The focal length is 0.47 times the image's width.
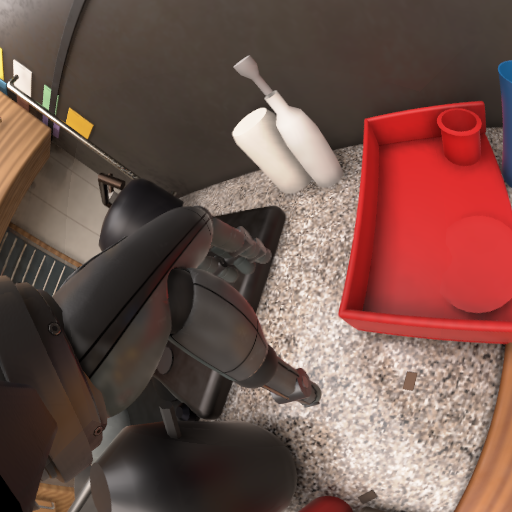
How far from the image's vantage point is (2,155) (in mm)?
543

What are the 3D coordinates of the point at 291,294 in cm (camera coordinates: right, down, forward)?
(6.7, 7.3, 45.4)

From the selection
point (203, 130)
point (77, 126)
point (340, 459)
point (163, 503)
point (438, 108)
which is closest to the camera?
point (163, 503)

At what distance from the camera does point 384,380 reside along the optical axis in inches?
10.93

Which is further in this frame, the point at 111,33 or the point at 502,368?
the point at 111,33

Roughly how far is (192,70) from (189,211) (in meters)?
0.54

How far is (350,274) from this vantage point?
0.29 meters

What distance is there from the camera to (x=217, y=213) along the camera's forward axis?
2.558 ft

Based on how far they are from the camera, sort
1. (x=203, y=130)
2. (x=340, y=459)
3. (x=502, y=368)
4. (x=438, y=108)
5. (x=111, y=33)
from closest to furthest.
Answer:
(x=502, y=368), (x=340, y=459), (x=438, y=108), (x=111, y=33), (x=203, y=130)

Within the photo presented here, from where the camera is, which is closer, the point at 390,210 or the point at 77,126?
the point at 390,210

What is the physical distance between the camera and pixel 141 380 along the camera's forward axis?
0.202ft

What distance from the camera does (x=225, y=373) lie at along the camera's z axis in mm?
100

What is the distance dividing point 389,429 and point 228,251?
0.32 metres

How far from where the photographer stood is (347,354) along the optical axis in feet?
1.09

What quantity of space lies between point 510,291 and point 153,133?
0.97 metres

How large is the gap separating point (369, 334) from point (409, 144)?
38.7 centimetres

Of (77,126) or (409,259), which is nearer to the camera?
(409,259)

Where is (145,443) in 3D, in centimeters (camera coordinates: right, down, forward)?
(-12.1, 20.6, 19.1)

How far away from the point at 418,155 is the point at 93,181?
159.3cm

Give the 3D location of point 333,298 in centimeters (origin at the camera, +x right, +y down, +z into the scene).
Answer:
(13.2, 7.2, 39.4)

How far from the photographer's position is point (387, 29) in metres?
0.24

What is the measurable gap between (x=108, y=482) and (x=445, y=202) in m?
0.59

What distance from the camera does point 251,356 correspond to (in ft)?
0.33
